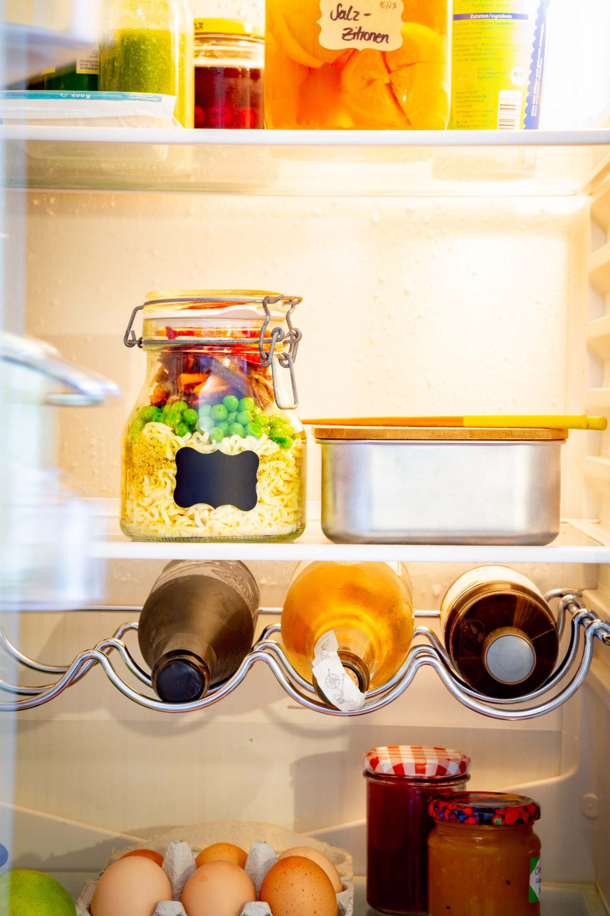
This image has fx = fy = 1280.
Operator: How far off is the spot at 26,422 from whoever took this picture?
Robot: 65.6 centimeters.
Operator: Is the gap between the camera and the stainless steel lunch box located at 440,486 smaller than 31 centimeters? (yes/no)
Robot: No.
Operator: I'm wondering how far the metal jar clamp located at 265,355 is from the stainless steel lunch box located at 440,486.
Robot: 12.8 centimeters.
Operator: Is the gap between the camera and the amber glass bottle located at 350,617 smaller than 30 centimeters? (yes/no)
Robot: No.
